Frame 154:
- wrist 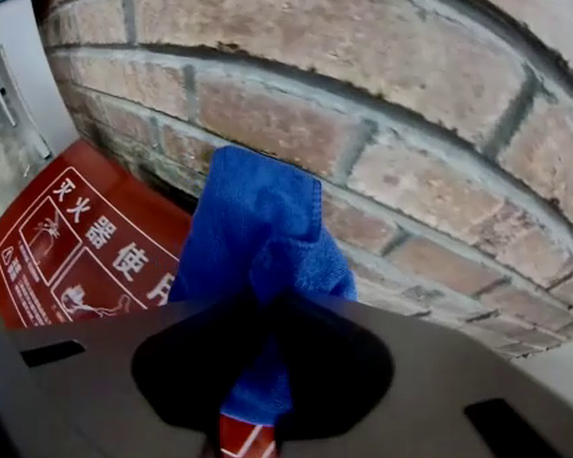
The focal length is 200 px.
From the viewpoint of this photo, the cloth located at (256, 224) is 108 mm away.
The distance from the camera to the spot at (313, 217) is 114 mm.
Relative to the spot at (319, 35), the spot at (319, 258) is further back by 49 mm.
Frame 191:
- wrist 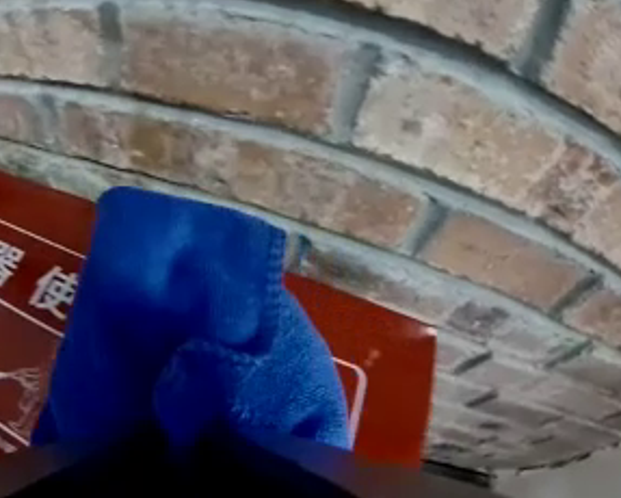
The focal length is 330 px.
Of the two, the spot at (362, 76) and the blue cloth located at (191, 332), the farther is the spot at (362, 76).
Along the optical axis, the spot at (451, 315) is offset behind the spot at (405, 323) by 91 mm.
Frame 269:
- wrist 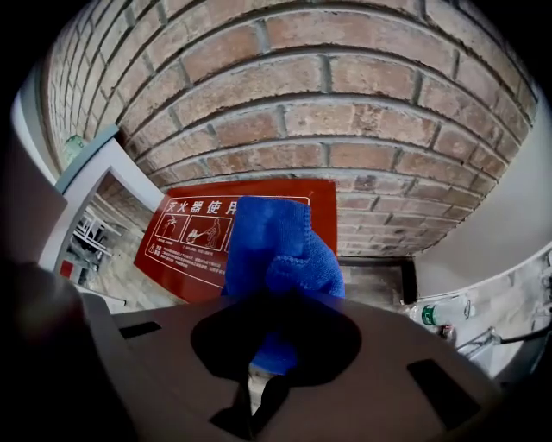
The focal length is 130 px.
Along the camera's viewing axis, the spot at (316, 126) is 158 mm out.
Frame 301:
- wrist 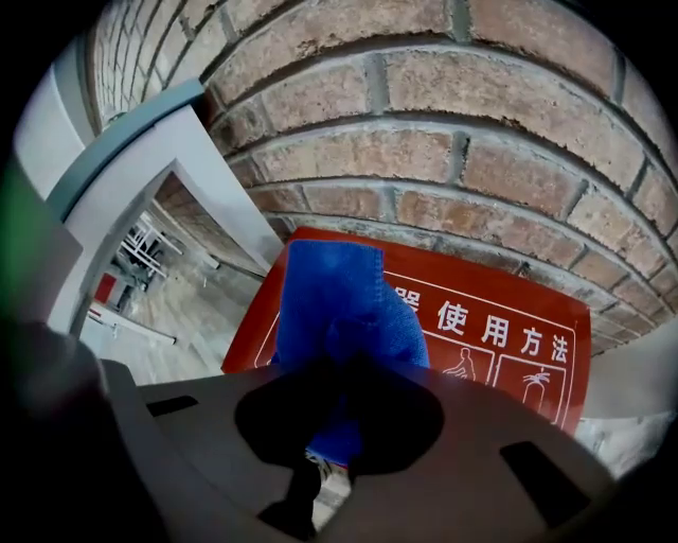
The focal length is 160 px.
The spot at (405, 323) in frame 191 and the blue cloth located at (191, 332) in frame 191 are 101 mm apart.
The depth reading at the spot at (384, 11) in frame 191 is 118 mm.
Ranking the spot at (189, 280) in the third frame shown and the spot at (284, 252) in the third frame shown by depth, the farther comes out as the spot at (189, 280) in the third frame shown.
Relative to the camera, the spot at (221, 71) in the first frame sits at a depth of 93 mm.
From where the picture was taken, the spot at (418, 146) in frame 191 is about 159 mm away.
